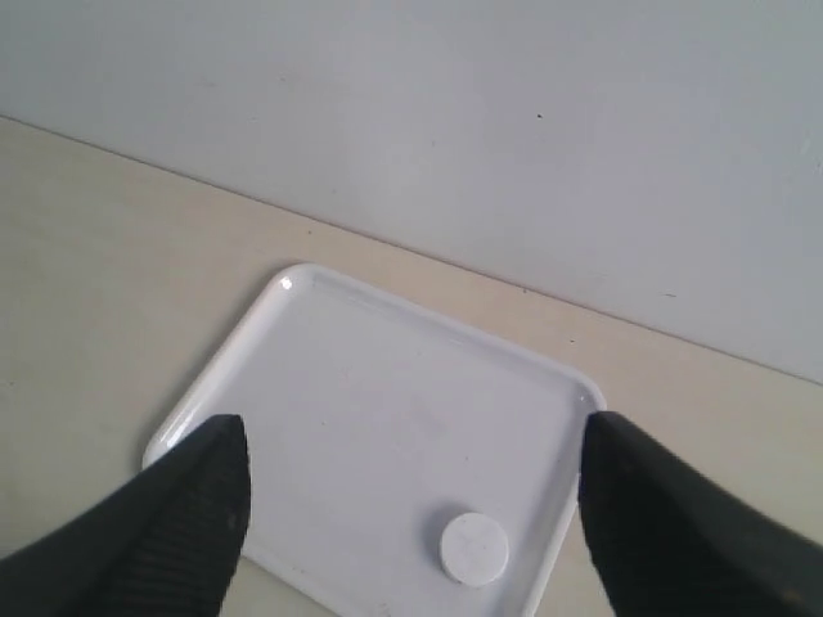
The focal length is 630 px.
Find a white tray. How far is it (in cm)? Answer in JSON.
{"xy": [395, 418], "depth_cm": 42.3}
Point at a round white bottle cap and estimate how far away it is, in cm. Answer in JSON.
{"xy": [472, 543], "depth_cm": 37.4}
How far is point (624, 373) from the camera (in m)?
0.425
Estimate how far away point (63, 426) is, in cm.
45.1
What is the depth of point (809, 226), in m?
0.311
